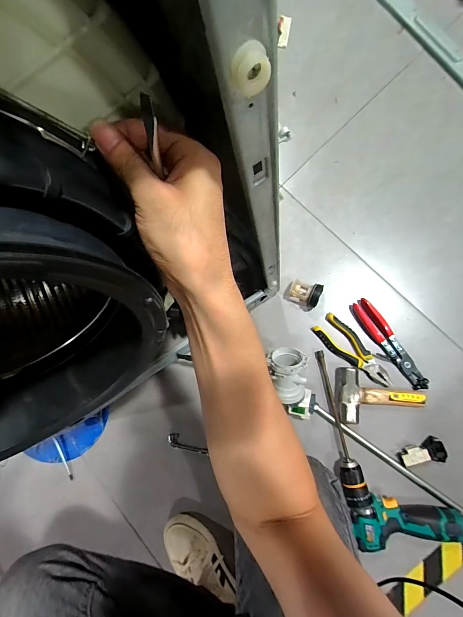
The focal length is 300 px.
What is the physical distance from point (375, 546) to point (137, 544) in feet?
1.616

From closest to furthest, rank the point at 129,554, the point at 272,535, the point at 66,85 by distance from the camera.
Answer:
the point at 66,85 → the point at 272,535 → the point at 129,554

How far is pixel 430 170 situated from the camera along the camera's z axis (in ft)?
2.340

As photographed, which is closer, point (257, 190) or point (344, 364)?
point (257, 190)

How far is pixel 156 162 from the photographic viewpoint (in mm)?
184

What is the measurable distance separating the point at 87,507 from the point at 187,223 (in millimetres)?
800

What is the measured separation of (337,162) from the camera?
2.412ft

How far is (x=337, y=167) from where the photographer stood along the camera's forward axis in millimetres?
733

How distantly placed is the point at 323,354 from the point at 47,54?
63.4cm

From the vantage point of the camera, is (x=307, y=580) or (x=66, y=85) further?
(x=307, y=580)

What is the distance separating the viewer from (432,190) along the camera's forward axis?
0.714 metres

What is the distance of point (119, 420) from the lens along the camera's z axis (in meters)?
0.719

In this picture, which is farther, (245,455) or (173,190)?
(245,455)

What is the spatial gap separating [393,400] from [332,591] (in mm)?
487

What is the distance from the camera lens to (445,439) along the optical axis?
0.588 m

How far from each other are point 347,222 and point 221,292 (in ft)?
2.017

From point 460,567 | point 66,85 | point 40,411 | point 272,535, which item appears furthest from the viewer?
point 460,567

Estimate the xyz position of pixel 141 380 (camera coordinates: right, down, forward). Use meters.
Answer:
(-0.206, 0.165, 0.697)

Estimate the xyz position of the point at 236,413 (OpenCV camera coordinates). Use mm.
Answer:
(4, 85, 246)

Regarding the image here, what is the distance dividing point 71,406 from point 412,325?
0.683m

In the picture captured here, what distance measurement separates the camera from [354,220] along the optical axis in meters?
0.709

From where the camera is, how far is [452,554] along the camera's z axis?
1.905ft

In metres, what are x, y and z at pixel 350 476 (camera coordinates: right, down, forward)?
(0.234, 0.332, 0.600)
